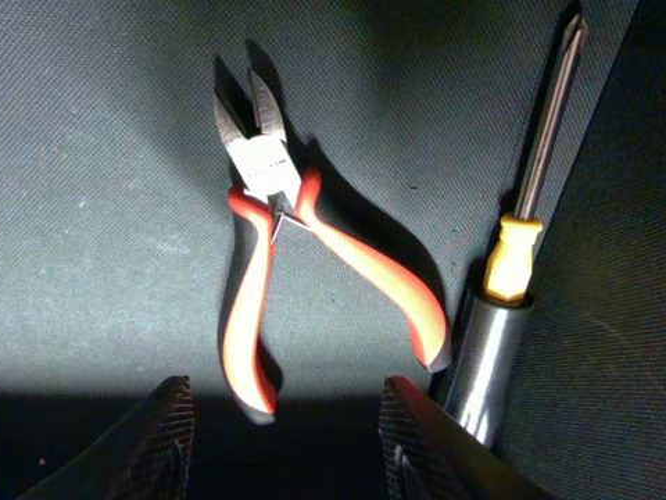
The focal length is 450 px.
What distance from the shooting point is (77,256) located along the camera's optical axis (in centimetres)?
12.2

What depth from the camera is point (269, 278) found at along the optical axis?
137mm

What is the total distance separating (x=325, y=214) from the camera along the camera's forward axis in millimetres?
130

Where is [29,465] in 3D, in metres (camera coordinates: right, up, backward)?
(-0.113, -0.081, -0.156)

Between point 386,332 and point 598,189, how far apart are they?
0.074 metres

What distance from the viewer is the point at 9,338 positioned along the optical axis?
0.428 ft

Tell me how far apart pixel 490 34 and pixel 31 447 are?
198 millimetres

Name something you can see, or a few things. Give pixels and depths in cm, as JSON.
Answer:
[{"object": "container floor", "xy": [27, 195], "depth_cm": 11.1}, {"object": "yellow-handled screwdriver", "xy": [525, 209], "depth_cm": 13.5}]

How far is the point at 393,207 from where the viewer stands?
132 millimetres

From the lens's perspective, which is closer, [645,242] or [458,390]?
[645,242]

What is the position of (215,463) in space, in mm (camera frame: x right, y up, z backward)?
(-46, -83, -170)

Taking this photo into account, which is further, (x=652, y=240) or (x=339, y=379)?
(x=339, y=379)

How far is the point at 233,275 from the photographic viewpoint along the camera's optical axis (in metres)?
0.134

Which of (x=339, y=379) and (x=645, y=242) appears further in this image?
(x=339, y=379)

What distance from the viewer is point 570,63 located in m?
0.117

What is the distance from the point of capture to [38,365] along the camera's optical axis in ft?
0.450

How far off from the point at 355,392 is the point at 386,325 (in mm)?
31

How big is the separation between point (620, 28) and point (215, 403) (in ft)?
0.531
